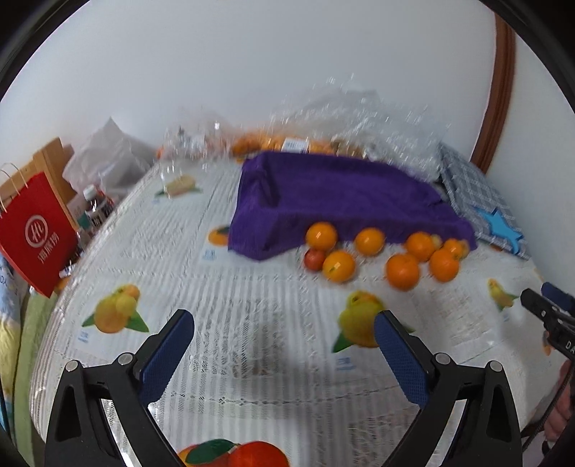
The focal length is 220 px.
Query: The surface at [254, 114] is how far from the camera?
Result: 0.474m
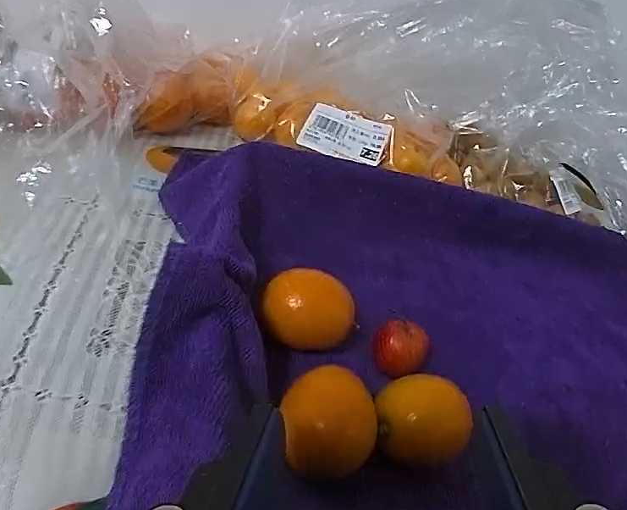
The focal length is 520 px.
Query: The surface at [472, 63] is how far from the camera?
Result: 0.376m
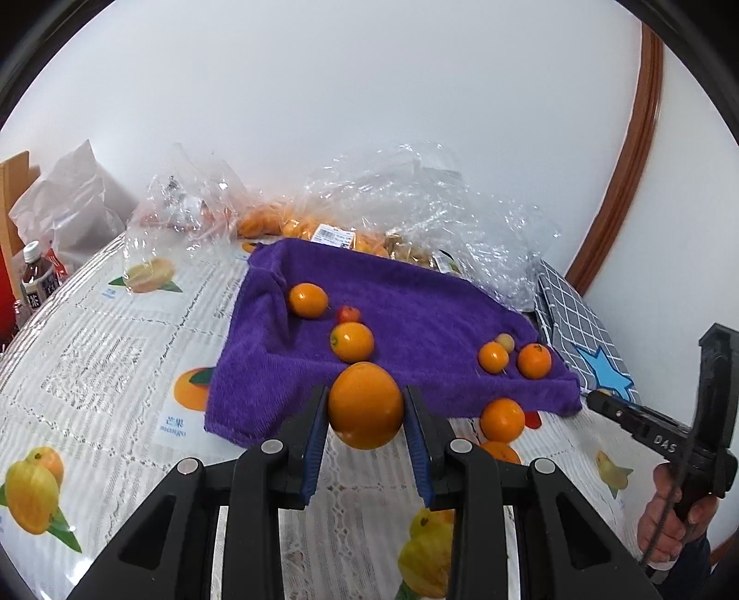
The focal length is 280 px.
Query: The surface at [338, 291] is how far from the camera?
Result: 0.316m
